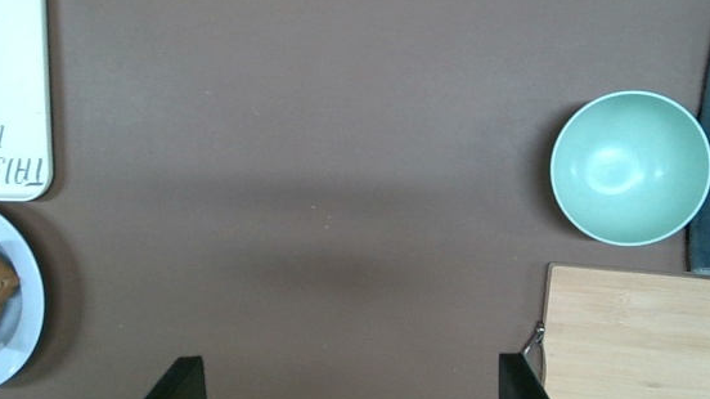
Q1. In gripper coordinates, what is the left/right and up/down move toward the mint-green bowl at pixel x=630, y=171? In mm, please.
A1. Move the gripper 242mm to the right and 33mm up.

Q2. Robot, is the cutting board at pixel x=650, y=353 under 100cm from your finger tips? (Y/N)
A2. Y

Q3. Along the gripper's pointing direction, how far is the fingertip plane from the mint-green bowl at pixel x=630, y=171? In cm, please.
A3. Something like 30.2cm.

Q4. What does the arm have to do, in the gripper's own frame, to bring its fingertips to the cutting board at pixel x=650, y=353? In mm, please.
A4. The TCP reaches the cutting board at pixel x=650, y=353 after a tool-frame translation of 265mm to the right, 139mm down and 289mm forward.

